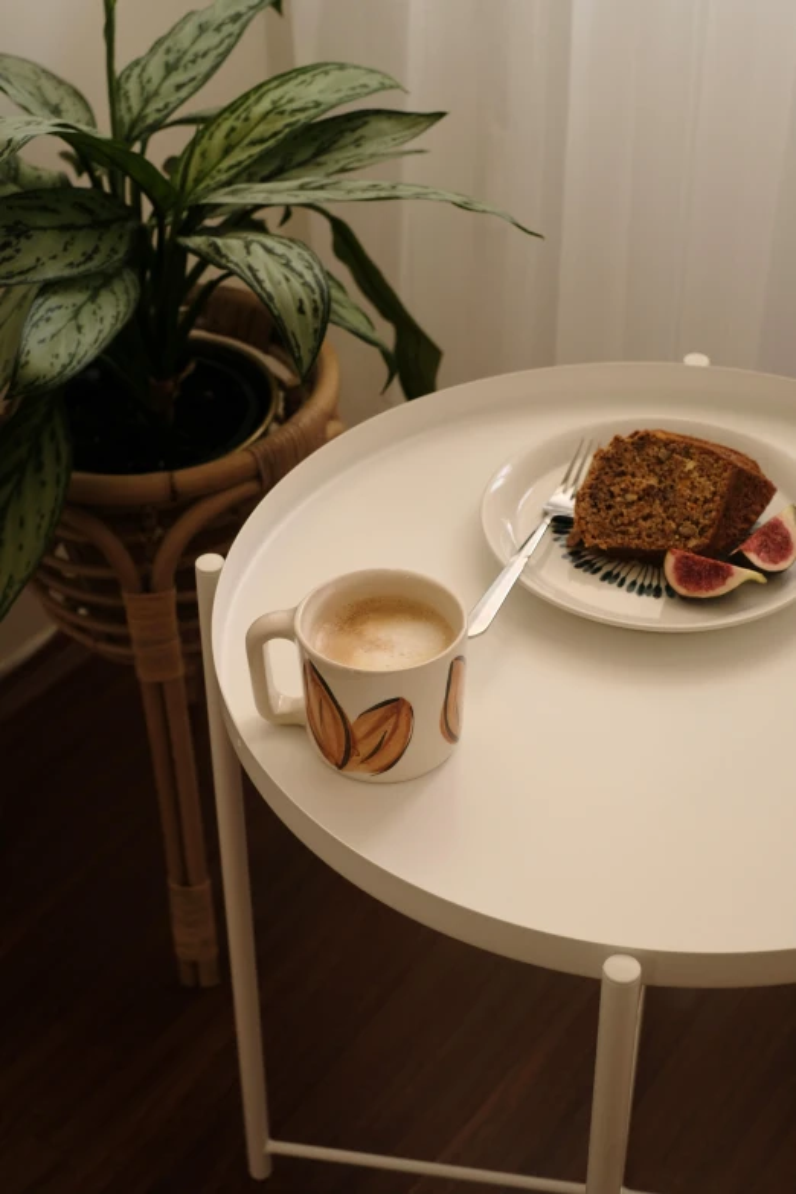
(1) Tell me: the slice of banana bread at pixel <668, 497> or the white mug at pixel <366, 697>, which is nearer the camera?
Solution: Going with the white mug.
(2) If I'm looking through this camera, how far away is the half fig at pixel <705, 575>?
Solution: The half fig at pixel <705, 575> sits about 108.0 cm away.
(3) How far does the silver fork at pixel <532, 540> lie from the point of view of this shot?
Solution: 112.2 cm from the camera.
